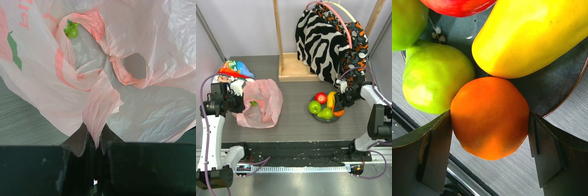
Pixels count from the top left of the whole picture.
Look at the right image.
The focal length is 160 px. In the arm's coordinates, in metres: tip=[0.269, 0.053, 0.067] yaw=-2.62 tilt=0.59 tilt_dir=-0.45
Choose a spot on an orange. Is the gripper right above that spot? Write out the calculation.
Orange: at (490, 117)
Going straight down, the gripper lands at: (492, 117)
Gap right in the image ≈ 0.009 m
Gap up in the image ≈ 0.016 m
Image right, in the arm's axes = (cos(yaw), sin(yaw)) = (cos(-2.62), sin(-2.62)) = (-0.867, -0.498)
Image up, in the arm's axes = (-sin(yaw), cos(yaw)) = (0.498, -0.867)
Move = gap right × image right + gap up × image up = 0.009 × (-0.867, -0.498) + 0.016 × (0.498, -0.867) = (0.000, -0.018) m
Target = tip + move = (0.269, 0.053) + (0.000, -0.018) = (0.269, 0.035) m
Distance to move = √(0.000² + (-0.018)²) = 0.018 m
Lined up (within 0.02 m)? 0.018 < 0.02, so yes
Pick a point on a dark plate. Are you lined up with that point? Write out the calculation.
Dark plate: at (564, 78)
Going straight down, the gripper lands at: (492, 117)
Gap right in the image ≈ 0.058 m
Gap up in the image ≈ 0.036 m
Image right, in the arm's axes = (cos(yaw), sin(yaw)) = (cos(-2.62), sin(-2.62)) = (-0.867, -0.498)
Image up, in the arm's axes = (-sin(yaw), cos(yaw)) = (0.498, -0.867)
Move = gap right × image right + gap up × image up = 0.058 × (-0.867, -0.498) + 0.036 × (0.498, -0.867) = (-0.032, -0.060) m
Target = tip + move = (0.269, 0.053) + (-0.032, -0.060) = (0.237, -0.007) m
Distance to move = √((-0.032)² + (-0.060)²) = 0.068 m
Lined up (within 0.02 m)? 0.068 ≥ 0.02, so no
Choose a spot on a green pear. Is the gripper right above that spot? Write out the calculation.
Green pear: at (435, 83)
Going straight down, the gripper lands at: (492, 117)
Gap right in the image ≈ -0.049 m
Gap up in the image ≈ 0.031 m
Image right, in the arm's axes = (cos(yaw), sin(yaw)) = (cos(-2.62), sin(-2.62)) = (-0.867, -0.498)
Image up, in the arm's axes = (-sin(yaw), cos(yaw)) = (0.498, -0.867)
Move = gap right × image right + gap up × image up = -0.049 × (-0.867, -0.498) + 0.031 × (0.498, -0.867) = (0.058, -0.002) m
Target = tip + move = (0.269, 0.053) + (0.058, -0.002) = (0.327, 0.051) m
Distance to move = √(0.058² + (-0.002)²) = 0.058 m
Lined up (within 0.02 m)? 0.058 ≥ 0.02, so no
